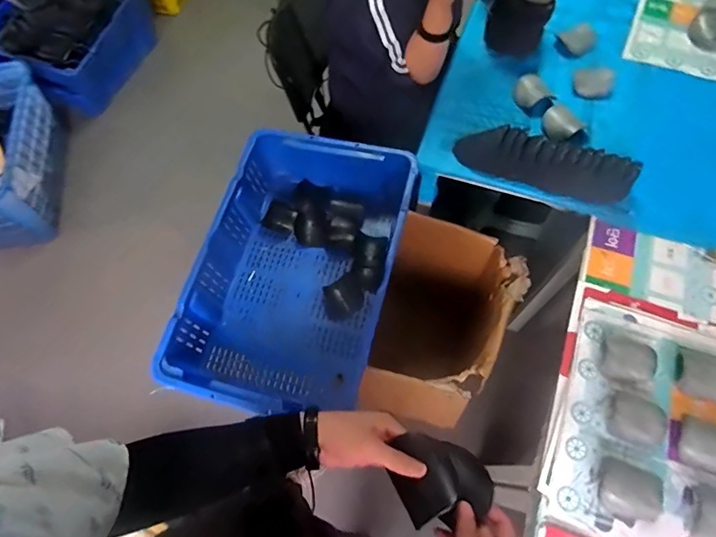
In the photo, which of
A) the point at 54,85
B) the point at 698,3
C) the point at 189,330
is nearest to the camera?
the point at 189,330

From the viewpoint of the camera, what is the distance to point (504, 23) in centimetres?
117.4

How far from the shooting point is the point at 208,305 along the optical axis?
40.92 inches

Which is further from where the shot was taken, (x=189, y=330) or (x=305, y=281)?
(x=305, y=281)

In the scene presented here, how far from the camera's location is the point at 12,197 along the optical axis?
167.0 centimetres

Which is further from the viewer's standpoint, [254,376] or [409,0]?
[409,0]

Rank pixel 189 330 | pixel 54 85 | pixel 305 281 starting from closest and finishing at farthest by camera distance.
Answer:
pixel 189 330 → pixel 305 281 → pixel 54 85

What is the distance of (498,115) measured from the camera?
1.131 meters

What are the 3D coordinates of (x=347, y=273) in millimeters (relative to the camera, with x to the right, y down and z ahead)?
(-30, 14, 1109)

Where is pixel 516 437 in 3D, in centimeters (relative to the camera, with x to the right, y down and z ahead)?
(51.9, 55.7, 145.3)

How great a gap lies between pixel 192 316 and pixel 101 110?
1786mm

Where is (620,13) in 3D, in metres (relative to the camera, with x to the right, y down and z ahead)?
(0.764, -0.744, 1.300)

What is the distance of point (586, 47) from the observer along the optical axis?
1208mm

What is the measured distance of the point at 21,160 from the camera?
5.754ft

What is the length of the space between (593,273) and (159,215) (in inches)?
76.76

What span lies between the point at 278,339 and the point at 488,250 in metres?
0.613

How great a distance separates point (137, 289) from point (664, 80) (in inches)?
91.53

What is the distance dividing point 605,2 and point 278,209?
1146 millimetres

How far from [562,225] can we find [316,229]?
1069 mm

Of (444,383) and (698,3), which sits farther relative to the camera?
(698,3)

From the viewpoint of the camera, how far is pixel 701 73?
1169mm

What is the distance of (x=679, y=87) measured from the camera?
45.13 inches

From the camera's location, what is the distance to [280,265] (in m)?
1.146
